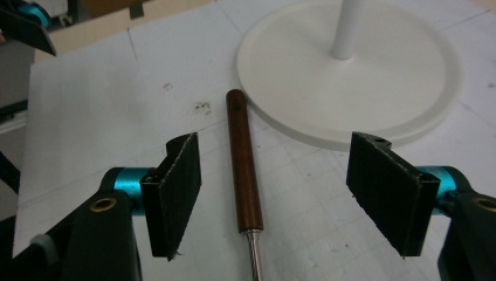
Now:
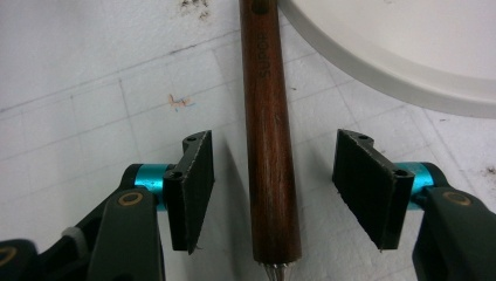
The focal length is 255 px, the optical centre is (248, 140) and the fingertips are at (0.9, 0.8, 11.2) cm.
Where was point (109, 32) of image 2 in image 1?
[156, 126]
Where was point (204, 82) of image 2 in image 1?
[209, 147]
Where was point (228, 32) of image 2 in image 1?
[222, 120]
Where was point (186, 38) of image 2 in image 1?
[198, 125]
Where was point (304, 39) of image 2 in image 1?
[263, 120]
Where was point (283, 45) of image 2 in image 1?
[251, 124]
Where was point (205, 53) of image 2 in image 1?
[209, 132]
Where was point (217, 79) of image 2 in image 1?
[216, 145]
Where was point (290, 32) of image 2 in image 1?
[255, 117]
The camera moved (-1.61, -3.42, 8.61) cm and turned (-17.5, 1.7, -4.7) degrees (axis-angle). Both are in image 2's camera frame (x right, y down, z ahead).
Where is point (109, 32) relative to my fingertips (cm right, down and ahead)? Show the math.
In image 1: (156, 126)
Lens distortion: small
Corrected for the turn = (156, 126) rotated by (17.5, -1.7, 4.7) degrees = (145, 35)
Shift in x = 145 - 109 = 36 px
Pixels from centre = 145 - 248 = -103 px
Depth = (focal length * move right - pixels from centre * move ahead) / shift = (255 * (-1.61) - (-103) * 8.61) / 36 = (-410.55 - (-886.83)) / 36 = 476.28 / 36 = 13.2 cm
Right of the camera ≈ -7.3 cm
Down from the camera ≈ -5.7 cm
From the fingertips = (right, down, depth) - fingertips = (-7.3, -5.7, 13.2) - (0.9, 0.8, 11.2) = (-8.2, -6.5, 2.0) cm
Is that point where the fingertips would close? no
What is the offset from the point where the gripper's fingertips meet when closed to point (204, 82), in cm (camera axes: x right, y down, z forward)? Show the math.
In image 1: (209, 147)
Lens distortion: small
Corrected for the turn = (209, 147) rotated by (17.5, -1.7, 4.7) degrees = (202, 63)
Shift in y = 63 - 82 = -19 px
Pixels from centre = 63 - 140 = -77 px
Depth = (focal length * move down - pixels from centre * move ahead) / shift = (255 * (-3.42) - (-77) * 8.61) / (-19) = (-872.1 - (-662.97)) / (-19) = -209.13 / (-19) = 11.0 cm
Right of the camera = (x - centre x) * depth / focal length = (204 - 248) * 11.0 / 255 = -1.9 cm
Down from the camera = (y - centre y) * depth / focal length = (82 - 140) * 11.0 / 255 = -2.5 cm
From the fingertips = (right, down, depth) - fingertips = (-1.9, -2.5, 11.0) - (0.9, 0.8, 11.2) = (-2.8, -3.3, -0.2) cm
Is that point where the fingertips would close? no
